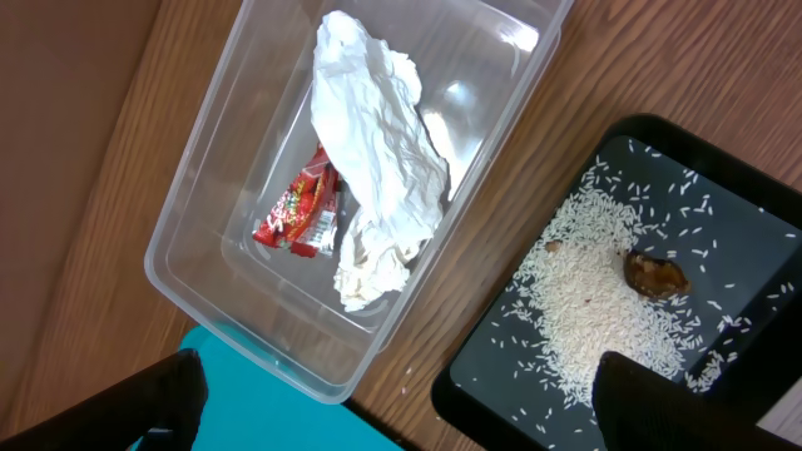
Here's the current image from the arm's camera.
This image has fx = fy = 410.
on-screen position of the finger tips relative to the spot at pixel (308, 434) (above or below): above
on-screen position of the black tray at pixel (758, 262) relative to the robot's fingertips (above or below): above
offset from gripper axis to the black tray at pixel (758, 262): right by 25.8 cm / down by 7.4 cm
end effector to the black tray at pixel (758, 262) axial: 18.1 cm
